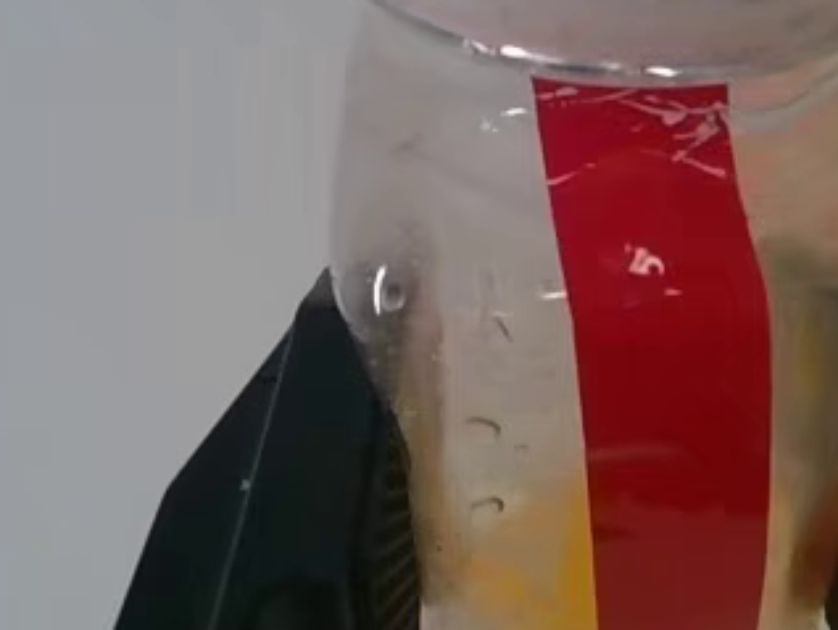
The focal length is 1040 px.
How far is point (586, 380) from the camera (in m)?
0.063
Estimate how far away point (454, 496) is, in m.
0.071
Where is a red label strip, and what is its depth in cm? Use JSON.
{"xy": [639, 162], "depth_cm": 6.7}
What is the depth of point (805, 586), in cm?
7.5
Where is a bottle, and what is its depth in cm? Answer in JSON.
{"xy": [646, 267], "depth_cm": 6.3}
